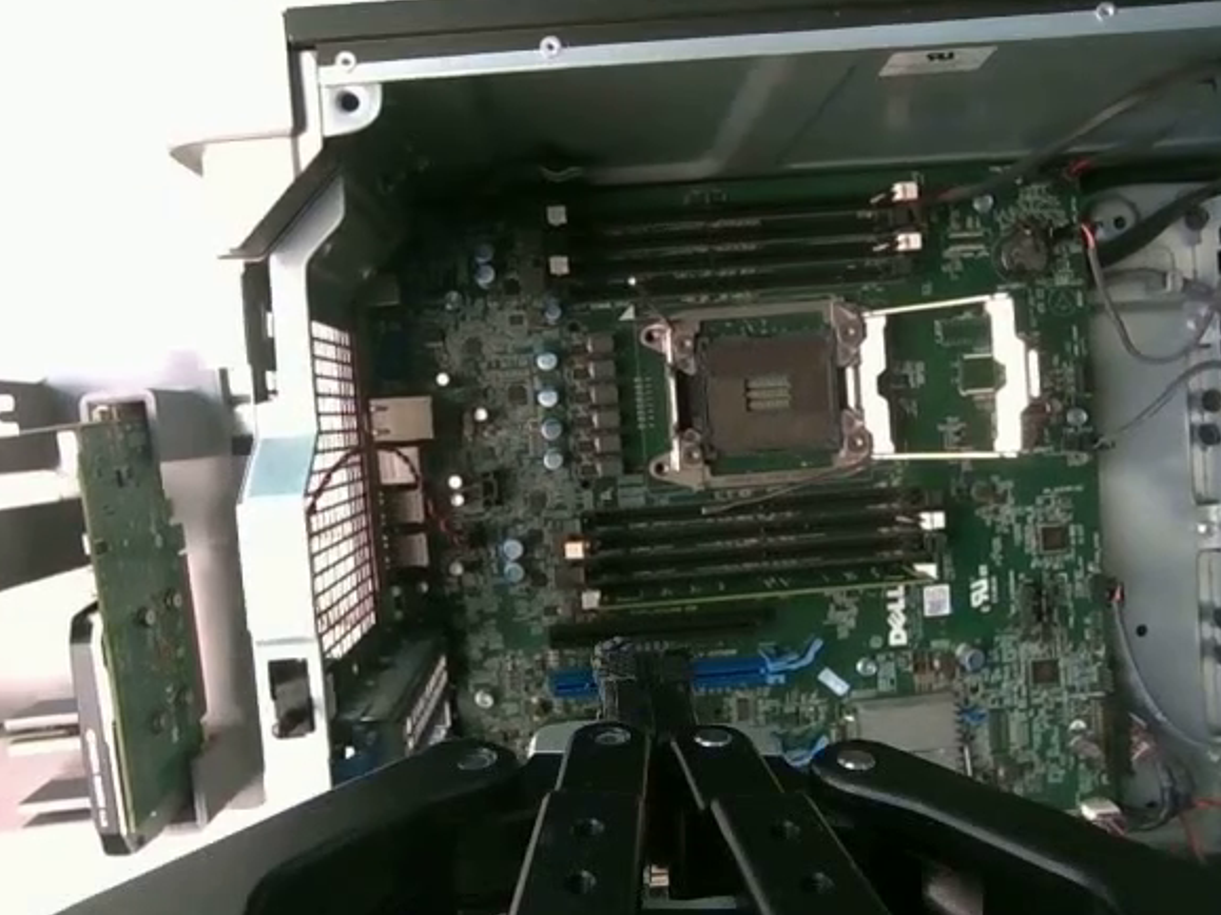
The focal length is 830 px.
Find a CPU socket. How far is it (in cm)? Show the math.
Pixel: (758, 391)
Edge pixels: (749, 305), (763, 482)
Apparent size = √((763 - 749)² + (482 - 305)²) = 178 px
True size ≈ 7.5 cm
Depth = focal length · true size / apparent size = 830 · 7.5 / 178 = 35.0 cm
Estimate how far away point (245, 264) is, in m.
0.21
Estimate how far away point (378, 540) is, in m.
0.32
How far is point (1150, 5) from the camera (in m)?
0.20
